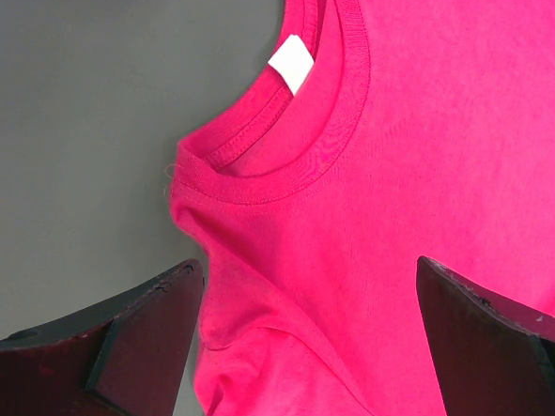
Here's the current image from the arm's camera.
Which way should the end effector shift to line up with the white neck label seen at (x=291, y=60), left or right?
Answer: From what I can see, left.
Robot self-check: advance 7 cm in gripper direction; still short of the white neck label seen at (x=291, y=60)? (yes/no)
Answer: yes
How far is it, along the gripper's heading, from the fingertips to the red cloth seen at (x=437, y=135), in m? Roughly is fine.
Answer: That'd be 0.14 m.
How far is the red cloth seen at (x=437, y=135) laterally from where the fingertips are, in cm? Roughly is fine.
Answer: For the red cloth seen at (x=437, y=135): 9 cm right.
